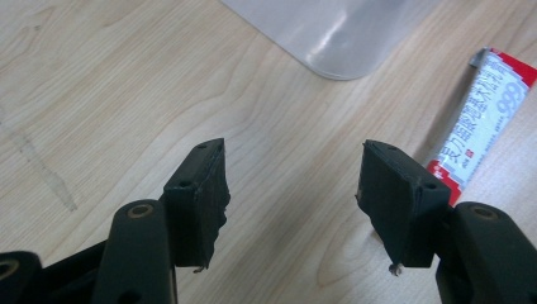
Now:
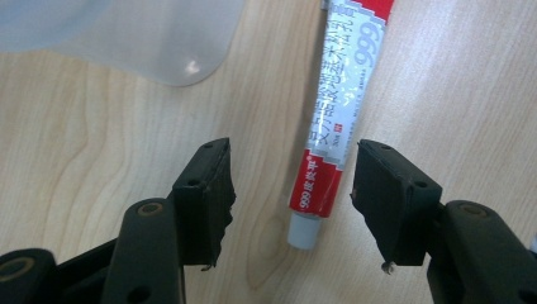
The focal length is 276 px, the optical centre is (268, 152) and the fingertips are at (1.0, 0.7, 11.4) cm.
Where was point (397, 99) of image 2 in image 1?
[526, 151]
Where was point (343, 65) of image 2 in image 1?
[487, 106]
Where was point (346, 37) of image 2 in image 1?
[494, 86]
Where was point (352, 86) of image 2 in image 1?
[489, 126]
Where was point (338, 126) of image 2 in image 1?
[470, 152]
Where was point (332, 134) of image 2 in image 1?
[463, 156]
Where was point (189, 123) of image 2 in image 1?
[321, 109]
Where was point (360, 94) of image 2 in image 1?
[494, 134]
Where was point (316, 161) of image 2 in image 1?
[442, 173]
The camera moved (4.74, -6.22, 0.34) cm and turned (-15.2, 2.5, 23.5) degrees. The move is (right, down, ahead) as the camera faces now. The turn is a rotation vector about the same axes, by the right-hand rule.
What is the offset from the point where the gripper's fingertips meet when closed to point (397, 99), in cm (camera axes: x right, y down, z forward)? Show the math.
In image 1: (526, 151)
Lens distortion: small
With the camera's turn undone = (526, 151) rotated by (15.2, -2.5, -23.5) degrees = (488, -28)
Disparity in y = -28 - 99 = -127 px
Pixels from centre = -28 - 152 = -180 px
Depth = (focal length × move down - pixels from centre × move ahead) / disparity = (276 × (-6.22) - (-180) × 0.34) / (-127) = (-1716.72 - (-61.2)) / (-127) = -1655.52 / (-127) = 13.0 cm
Right of the camera = (x - centre x) × depth / focal length = (397 - 268) × 13.0 / 276 = 6.1 cm
Down from the camera = (y - centre y) × depth / focal length = (99 - 152) × 13.0 / 276 = -2.5 cm
From the fingertips = (right, down, depth) - fingertips = (6.1, -2.5, 13.0) - (1.0, 0.7, 11.4) = (5.1, -3.2, 1.6) cm
Between the fingers? no
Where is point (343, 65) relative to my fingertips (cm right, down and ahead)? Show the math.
In image 1: (487, 106)
Lens distortion: small
With the camera's turn undone = (487, 106) rotated by (15.2, -2.5, -23.5) degrees = (440, -63)
Disparity in y = -63 - 65 = -128 px
Pixels from centre = -63 - 152 = -215 px
Depth = (focal length × move down - pixels from centre × move ahead) / disparity = (276 × (-6.22) - (-215) × 0.34) / (-128) = (-1716.72 - (-73.1)) / (-128) = -1643.62 / (-128) = 12.8 cm
Right of the camera = (x - centre x) × depth / focal length = (343 - 268) × 12.8 / 276 = 3.5 cm
Down from the camera = (y - centre y) × depth / focal length = (65 - 152) × 12.8 / 276 = -4.0 cm
From the fingertips = (right, down, depth) - fingertips = (3.5, -4.0, 12.8) - (1.0, 0.7, 11.4) = (2.5, -4.7, 1.4) cm
Between the fingers? no
